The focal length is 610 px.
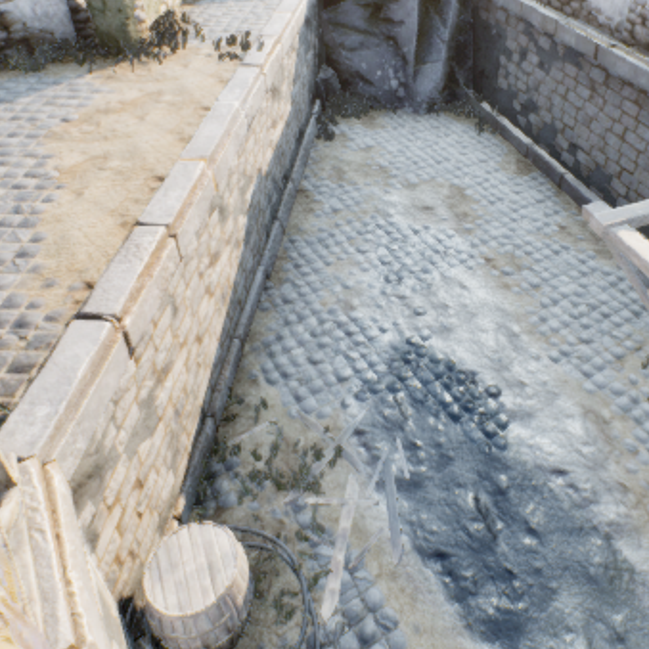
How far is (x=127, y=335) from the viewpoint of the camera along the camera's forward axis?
6278 millimetres

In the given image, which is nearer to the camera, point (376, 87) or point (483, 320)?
point (483, 320)

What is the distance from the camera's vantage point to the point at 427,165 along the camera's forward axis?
45.8 ft

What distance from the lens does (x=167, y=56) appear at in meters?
10.9

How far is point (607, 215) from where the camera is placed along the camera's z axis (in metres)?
7.28

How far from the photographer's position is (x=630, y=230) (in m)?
7.17

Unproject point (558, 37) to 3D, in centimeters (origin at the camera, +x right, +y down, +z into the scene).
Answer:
(513, -630, 1201)

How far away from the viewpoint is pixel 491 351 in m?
9.94

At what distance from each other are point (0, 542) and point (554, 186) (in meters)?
12.3

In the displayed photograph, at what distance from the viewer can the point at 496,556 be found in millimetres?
7781

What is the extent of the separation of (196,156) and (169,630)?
5.26 m

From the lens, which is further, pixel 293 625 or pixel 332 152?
pixel 332 152

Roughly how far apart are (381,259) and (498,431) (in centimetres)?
417

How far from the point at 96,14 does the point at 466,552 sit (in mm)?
10199

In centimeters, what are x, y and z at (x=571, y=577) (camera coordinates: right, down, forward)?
(297, 291, 752)

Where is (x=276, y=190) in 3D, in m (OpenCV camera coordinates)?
(-0.89, -2.72, 12.14)

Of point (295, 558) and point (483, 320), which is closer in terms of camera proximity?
point (295, 558)

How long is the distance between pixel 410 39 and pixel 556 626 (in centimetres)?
1356

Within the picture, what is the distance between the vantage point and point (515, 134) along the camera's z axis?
14.1 meters

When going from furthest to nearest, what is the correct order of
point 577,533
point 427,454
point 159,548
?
1. point 427,454
2. point 577,533
3. point 159,548

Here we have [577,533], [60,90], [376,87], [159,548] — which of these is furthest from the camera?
[376,87]

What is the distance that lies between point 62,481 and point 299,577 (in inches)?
138

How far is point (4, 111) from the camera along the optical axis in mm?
9524
